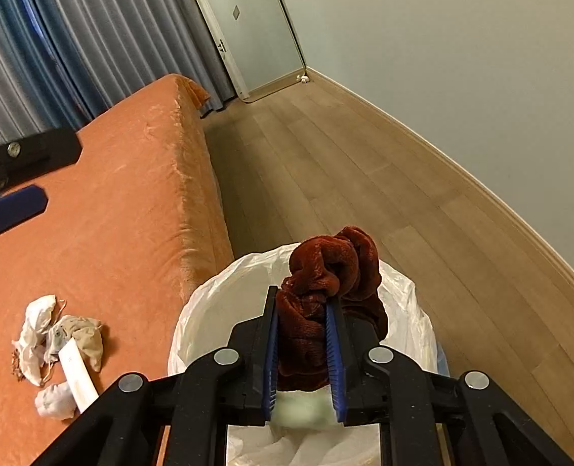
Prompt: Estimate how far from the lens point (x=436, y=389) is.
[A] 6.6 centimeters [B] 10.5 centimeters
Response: [A] 6.6 centimeters

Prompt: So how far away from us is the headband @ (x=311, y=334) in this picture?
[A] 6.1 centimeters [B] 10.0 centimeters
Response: [B] 10.0 centimeters

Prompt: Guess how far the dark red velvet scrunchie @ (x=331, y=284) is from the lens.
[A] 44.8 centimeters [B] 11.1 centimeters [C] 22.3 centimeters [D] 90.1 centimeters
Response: [B] 11.1 centimeters

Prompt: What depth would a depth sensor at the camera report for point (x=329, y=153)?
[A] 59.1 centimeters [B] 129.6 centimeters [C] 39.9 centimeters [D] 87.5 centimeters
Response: [B] 129.6 centimeters

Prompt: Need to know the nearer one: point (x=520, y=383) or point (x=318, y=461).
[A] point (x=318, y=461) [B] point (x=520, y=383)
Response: [A] point (x=318, y=461)

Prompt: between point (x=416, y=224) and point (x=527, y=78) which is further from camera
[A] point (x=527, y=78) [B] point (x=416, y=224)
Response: [B] point (x=416, y=224)

